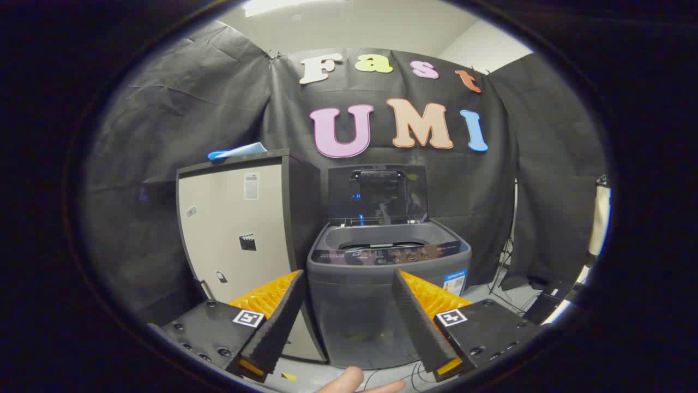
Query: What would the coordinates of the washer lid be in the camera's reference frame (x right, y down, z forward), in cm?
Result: (8.2, -4.5, 59.2)
